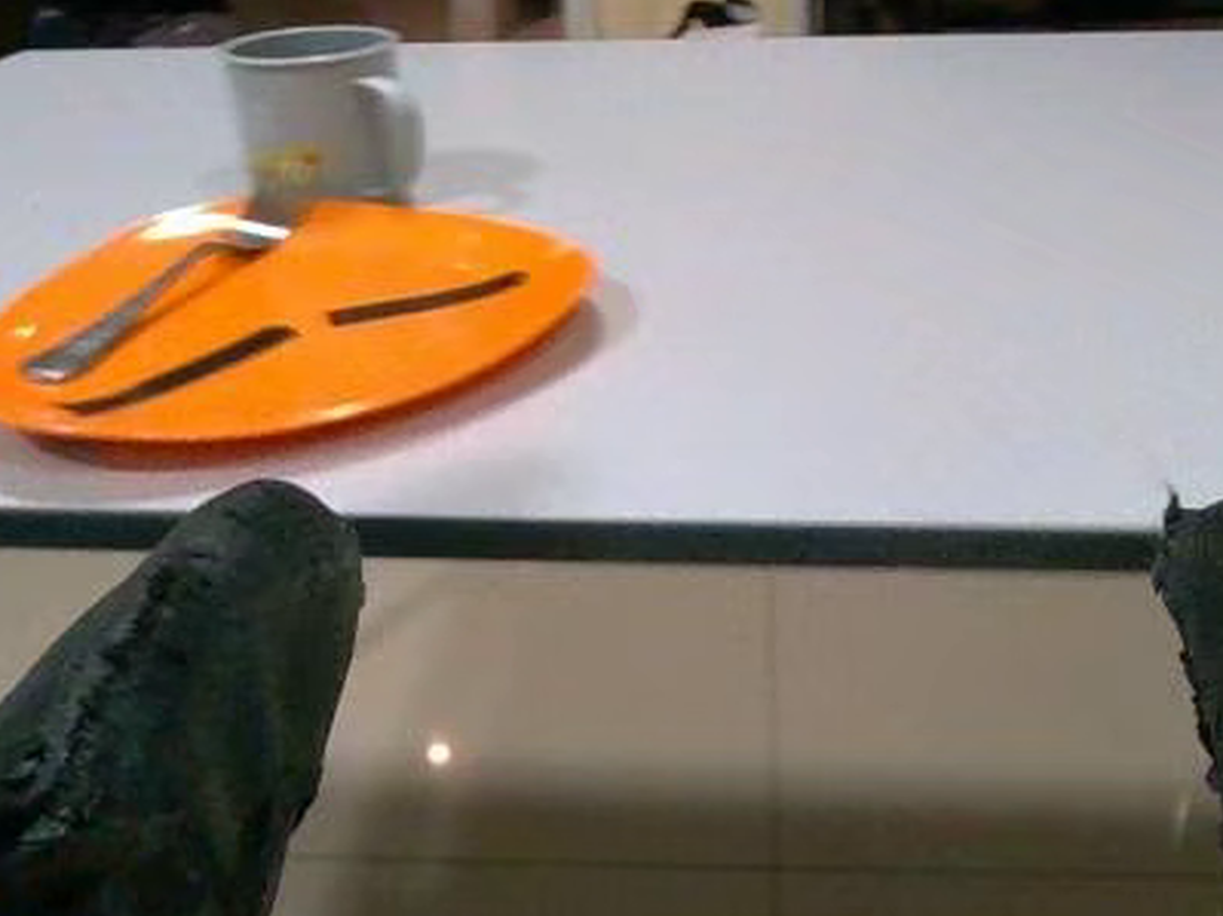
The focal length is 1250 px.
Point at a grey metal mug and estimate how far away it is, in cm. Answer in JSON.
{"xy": [326, 105], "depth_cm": 53.7}
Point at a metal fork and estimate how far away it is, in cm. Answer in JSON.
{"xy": [142, 304], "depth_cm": 45.2}
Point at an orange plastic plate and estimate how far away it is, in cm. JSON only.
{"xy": [357, 310], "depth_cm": 44.8}
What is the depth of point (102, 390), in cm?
40.2
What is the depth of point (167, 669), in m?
0.070
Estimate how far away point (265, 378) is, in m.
0.405
